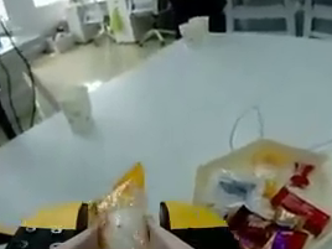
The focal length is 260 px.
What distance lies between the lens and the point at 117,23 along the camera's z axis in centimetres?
371.1

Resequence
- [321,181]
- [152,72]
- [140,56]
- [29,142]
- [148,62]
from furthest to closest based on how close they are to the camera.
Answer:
[140,56] → [148,62] → [152,72] → [29,142] → [321,181]

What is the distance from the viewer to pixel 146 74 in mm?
762

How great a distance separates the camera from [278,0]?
147.5 cm

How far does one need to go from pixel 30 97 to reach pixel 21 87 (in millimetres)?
131

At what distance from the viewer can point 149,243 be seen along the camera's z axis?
10.4cm

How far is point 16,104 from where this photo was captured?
202.7cm

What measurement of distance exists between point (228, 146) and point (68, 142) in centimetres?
32.2

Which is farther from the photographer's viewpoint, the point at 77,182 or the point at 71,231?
the point at 77,182

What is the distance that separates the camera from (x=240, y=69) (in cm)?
68.7

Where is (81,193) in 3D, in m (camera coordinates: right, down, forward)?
(-0.131, 0.115, 0.397)

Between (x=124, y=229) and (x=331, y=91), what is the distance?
1.873 feet

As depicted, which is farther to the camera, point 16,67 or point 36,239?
point 16,67

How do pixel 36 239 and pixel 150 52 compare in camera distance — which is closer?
pixel 36 239

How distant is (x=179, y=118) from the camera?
1.783ft

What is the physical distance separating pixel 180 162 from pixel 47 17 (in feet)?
15.524

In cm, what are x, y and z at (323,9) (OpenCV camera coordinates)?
(105.4, -67.2, 135.5)

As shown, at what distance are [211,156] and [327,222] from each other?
22.1 cm

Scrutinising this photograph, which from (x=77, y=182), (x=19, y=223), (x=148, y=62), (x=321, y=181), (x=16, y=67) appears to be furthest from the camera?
(x=16, y=67)

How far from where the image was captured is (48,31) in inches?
166.84

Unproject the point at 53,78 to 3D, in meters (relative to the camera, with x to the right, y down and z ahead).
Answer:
(-1.407, -0.557, 3.059)

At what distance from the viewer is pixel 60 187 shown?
412 millimetres

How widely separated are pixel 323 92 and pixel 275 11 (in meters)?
1.270
